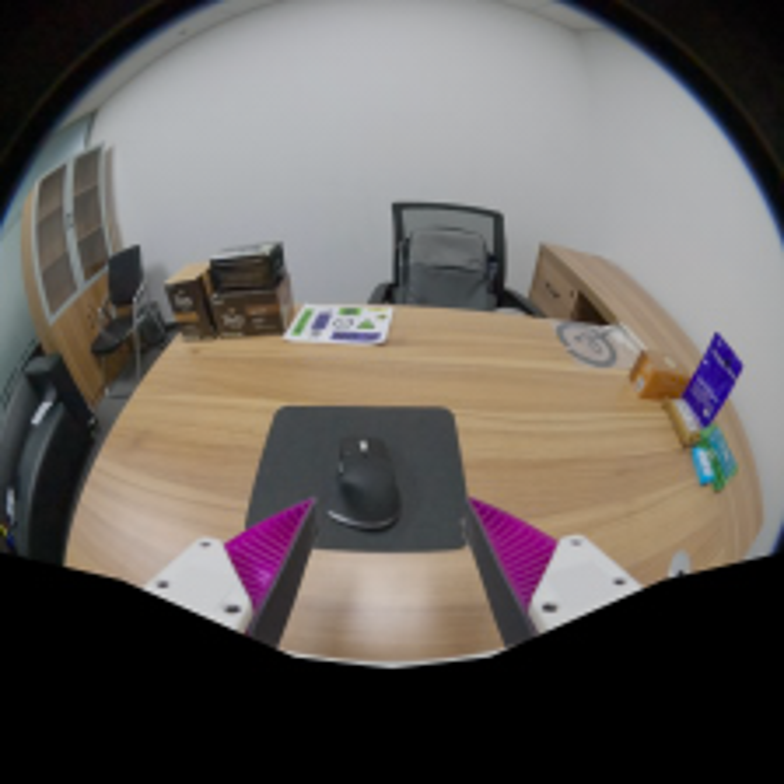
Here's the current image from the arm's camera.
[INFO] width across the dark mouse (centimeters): 6
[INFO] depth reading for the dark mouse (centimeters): 30
